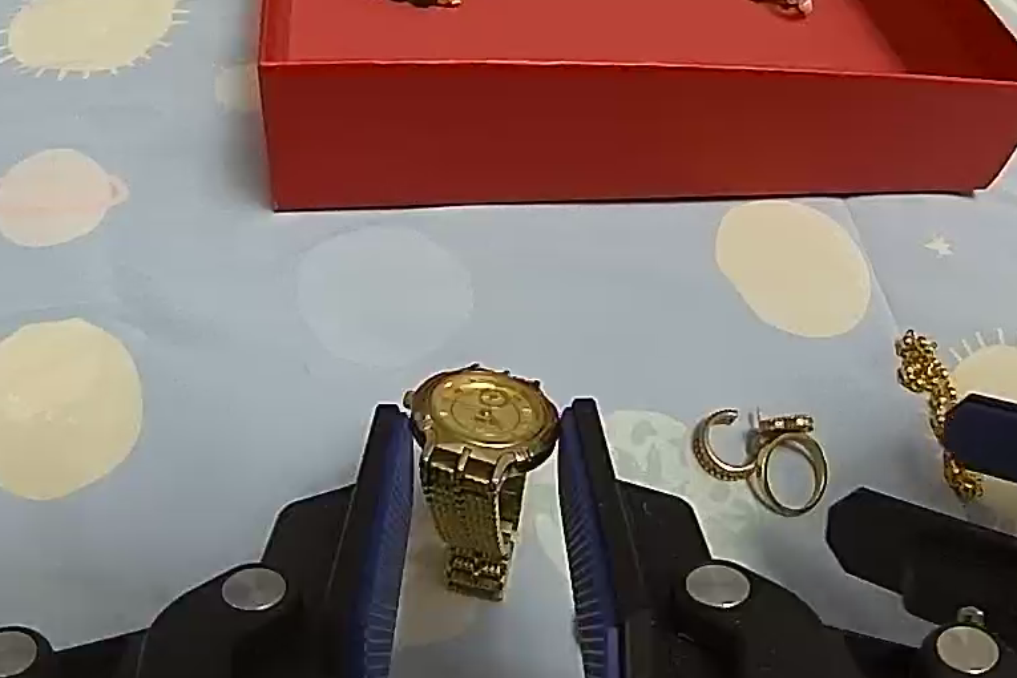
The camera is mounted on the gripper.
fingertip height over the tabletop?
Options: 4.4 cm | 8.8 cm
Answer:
4.4 cm
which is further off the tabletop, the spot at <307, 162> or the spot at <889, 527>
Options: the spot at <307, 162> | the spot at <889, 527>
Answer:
the spot at <889, 527>
